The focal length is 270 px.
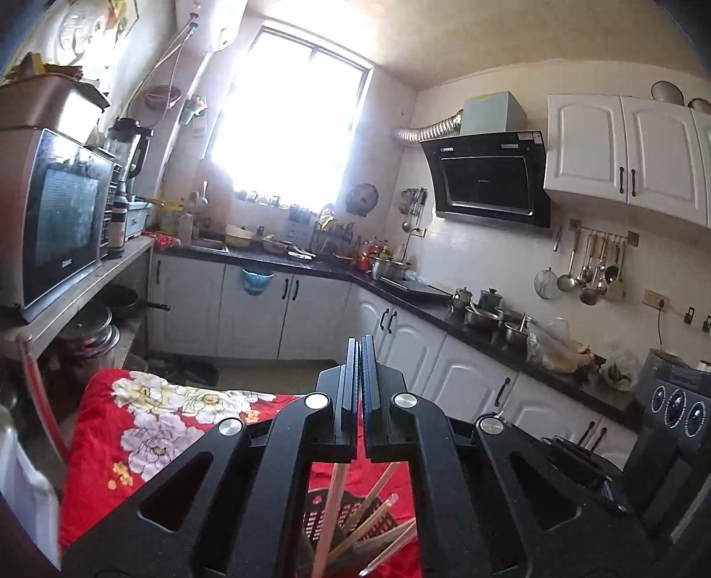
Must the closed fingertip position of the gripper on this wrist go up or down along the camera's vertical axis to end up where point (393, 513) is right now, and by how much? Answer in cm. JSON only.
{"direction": "down", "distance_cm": 35.1}

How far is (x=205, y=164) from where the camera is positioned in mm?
1604

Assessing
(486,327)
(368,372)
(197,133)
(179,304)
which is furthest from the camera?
(197,133)

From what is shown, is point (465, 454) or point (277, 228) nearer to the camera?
point (465, 454)

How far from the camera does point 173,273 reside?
4.035ft

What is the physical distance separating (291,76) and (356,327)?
6.919 feet

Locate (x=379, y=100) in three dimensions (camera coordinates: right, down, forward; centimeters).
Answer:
(23.0, -171.7, 215.3)

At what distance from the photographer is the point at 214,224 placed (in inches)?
67.89

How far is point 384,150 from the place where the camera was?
90.32 inches

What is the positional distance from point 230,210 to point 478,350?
5.928 ft

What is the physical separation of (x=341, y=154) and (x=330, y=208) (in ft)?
1.635

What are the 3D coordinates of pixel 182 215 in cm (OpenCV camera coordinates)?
(-112.9, -44.9, 150.7)

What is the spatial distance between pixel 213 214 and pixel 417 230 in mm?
1567

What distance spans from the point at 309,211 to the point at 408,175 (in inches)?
37.60

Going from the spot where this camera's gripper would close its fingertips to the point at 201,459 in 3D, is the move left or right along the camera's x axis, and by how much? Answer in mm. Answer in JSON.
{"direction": "left", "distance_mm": 38}

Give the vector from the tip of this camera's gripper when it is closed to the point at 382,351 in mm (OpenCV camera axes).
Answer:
(158, 342, 1376)

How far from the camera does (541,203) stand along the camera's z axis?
1159mm

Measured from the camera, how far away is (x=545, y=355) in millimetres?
775

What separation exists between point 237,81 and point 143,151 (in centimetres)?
151.3

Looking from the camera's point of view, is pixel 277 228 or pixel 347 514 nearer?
pixel 347 514

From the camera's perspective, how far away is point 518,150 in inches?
43.99

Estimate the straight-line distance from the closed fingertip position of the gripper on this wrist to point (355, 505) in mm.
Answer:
280

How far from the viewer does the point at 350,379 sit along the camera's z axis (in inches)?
3.57

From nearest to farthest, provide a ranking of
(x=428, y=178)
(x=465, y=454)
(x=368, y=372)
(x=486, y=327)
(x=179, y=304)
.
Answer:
(x=465, y=454) → (x=368, y=372) → (x=486, y=327) → (x=179, y=304) → (x=428, y=178)

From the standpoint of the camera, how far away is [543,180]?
1.086m

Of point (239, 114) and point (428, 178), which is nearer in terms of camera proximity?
point (239, 114)

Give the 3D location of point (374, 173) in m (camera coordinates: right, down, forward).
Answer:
(0.175, -0.982, 2.296)
